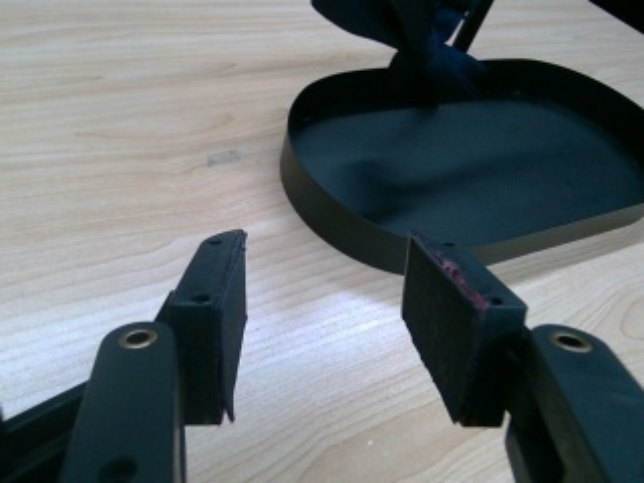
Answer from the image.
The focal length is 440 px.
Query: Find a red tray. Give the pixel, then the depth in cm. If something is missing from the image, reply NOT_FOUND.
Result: NOT_FOUND
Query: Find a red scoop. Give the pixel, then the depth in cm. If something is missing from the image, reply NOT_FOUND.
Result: NOT_FOUND
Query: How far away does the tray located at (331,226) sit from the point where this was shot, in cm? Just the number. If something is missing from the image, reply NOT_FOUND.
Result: 23.4
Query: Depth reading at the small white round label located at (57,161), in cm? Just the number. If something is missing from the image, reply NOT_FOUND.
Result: NOT_FOUND
